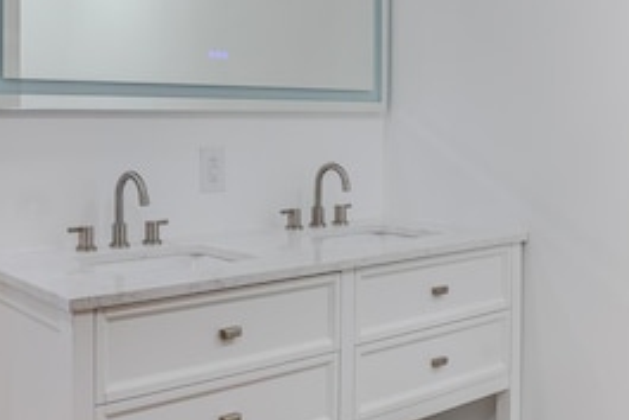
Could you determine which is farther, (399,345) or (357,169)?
(357,169)

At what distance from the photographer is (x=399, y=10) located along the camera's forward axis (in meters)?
2.78

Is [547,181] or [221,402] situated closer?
[221,402]

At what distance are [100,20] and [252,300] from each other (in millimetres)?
867

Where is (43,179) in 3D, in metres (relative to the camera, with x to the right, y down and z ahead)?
(-0.70, -0.08, 1.96)

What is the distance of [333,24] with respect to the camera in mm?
2632

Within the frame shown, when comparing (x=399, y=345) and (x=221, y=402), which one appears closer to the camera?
(x=221, y=402)

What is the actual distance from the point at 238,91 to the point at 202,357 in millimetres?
946

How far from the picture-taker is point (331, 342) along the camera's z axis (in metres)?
1.98

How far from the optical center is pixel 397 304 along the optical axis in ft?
7.09

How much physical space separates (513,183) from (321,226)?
59 cm

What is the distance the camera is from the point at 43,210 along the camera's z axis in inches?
77.4

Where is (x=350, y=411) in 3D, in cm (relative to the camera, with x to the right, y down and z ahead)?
(7, 49, 205)

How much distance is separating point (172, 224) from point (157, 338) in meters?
0.65

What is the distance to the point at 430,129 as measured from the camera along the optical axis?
2.74 meters

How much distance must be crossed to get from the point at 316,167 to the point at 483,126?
53 cm

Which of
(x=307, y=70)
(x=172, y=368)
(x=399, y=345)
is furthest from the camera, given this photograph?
(x=307, y=70)

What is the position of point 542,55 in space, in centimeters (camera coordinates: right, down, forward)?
(64, -46, 244)

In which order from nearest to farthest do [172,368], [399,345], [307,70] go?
[172,368] < [399,345] < [307,70]

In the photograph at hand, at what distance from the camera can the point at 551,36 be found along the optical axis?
2.42m

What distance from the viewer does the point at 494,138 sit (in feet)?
8.46

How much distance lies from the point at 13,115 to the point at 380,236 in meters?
1.22

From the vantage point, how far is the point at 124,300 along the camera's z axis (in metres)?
1.55
